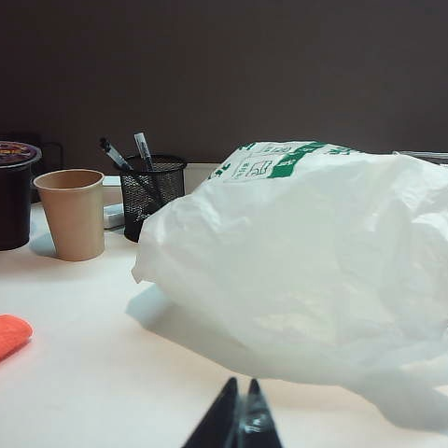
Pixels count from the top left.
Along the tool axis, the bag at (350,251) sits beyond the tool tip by 20.2 cm.
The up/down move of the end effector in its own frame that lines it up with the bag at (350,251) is 9.0 cm down.
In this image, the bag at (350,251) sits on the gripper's right.
